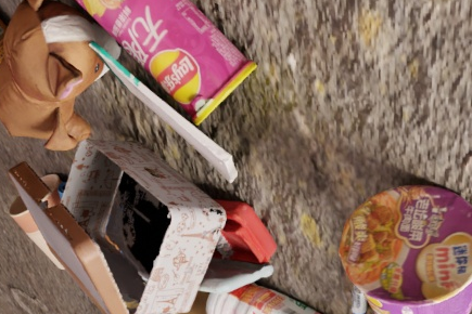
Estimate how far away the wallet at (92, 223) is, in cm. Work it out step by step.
Edge pixels: (110, 175), (110, 257)
True span ≈ 10.4 cm
Apparent span = 257 − 175 = 82 px
Focal length ≈ 1000 px
Distance from the camera = focal length × true span ÷ apparent span = 1000 × 10.4 ÷ 82 = 126.8 cm
